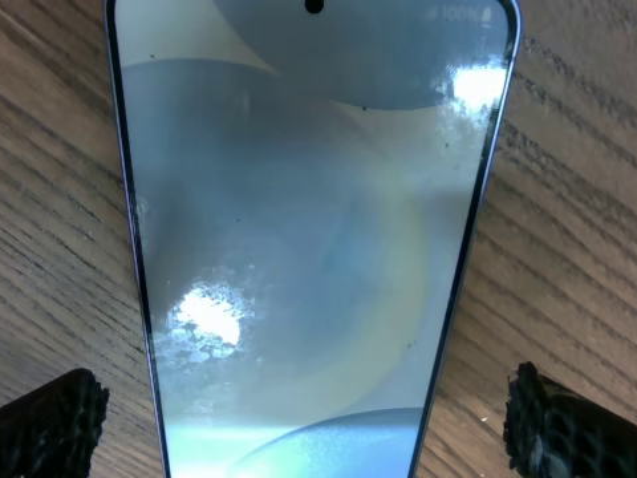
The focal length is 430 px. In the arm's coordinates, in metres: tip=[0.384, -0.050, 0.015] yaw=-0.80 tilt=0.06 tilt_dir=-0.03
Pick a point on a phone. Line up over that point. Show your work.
Phone: at (309, 110)
Going straight down, the gripper lands at: (302, 327)
Error right in the picture ≈ 0.001 m
Error up in the picture ≈ 0.057 m
Picture right, in the arm's axes = (cos(yaw), sin(yaw)) = (cos(-0.80), sin(-0.80)) = (0.697, -0.717)
Picture up, in the arm's axes = (-sin(yaw), cos(yaw)) = (0.717, 0.697)
Move = error right * picture right + error up * picture up = 0.001 * (0.697, -0.717) + 0.057 * (0.717, 0.697) = (0.042, 0.039) m
New position = tip + move = (0.384, -0.050) + (0.042, 0.039) = (0.426, -0.011) m
Length of the move = sqrt(0.042^2 + 0.039^2) = 0.057 m
Lined up to begin with (within 0.02 m)? 0.057 >= 0.02, so no
